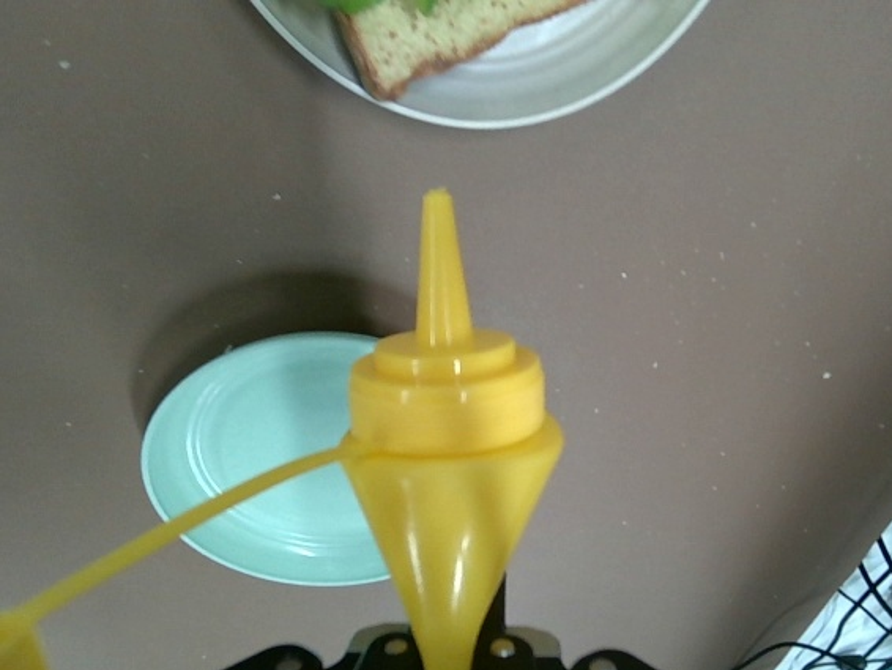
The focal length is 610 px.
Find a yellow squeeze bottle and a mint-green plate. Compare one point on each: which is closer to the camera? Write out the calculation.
Yellow squeeze bottle: at (457, 440), depth ≈ 11.2 cm
Mint-green plate: at (263, 405), depth ≈ 33.1 cm
Comparison: 11.2 < 33.1
Answer: yellow squeeze bottle
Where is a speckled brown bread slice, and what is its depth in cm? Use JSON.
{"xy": [397, 46], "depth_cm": 21.2}
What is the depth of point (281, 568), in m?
0.40
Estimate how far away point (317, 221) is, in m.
0.28
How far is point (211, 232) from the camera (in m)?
0.28
